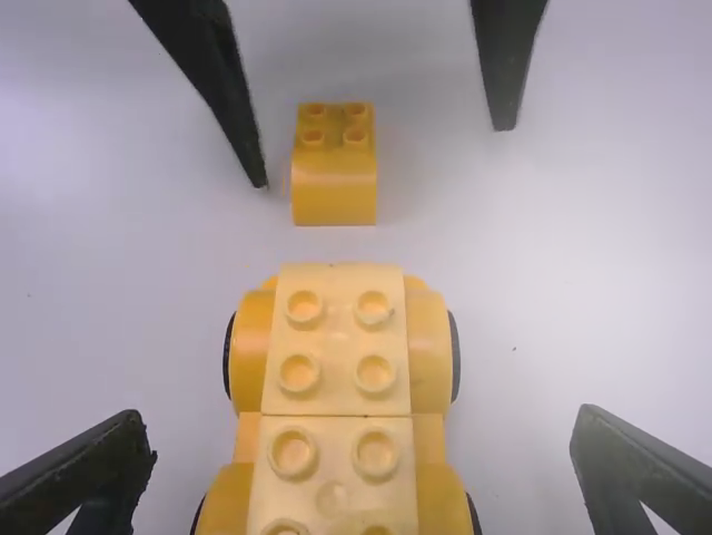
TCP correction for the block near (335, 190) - Left by 0.009 m, up by 0.030 m
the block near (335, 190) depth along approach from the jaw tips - 0.086 m
